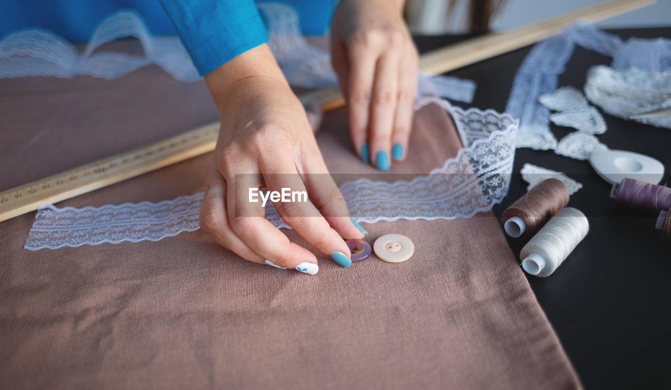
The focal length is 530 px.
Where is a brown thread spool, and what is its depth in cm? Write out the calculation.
Location: (534, 208)
Edge pixels: (505, 231), (565, 184)
Size in the image = √((565 − 505)² + (231 − 184)²) = 76 px
True size ≈ 4.7 cm
Distance from the camera = focal length × true size ÷ size in the image = 530 × 4.7 ÷ 76 = 32.8 cm
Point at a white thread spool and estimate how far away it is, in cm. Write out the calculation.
Location: (554, 242)
Edge pixels: (526, 271), (582, 212)
Size in the image = √((582 − 526)² + (271 − 212)²) = 81 px
True size ≈ 4.7 cm
Distance from the camera = focal length × true size ÷ size in the image = 530 × 4.7 ÷ 81 = 30.8 cm
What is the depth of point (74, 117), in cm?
47.4
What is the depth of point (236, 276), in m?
0.317
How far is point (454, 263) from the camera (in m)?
0.317
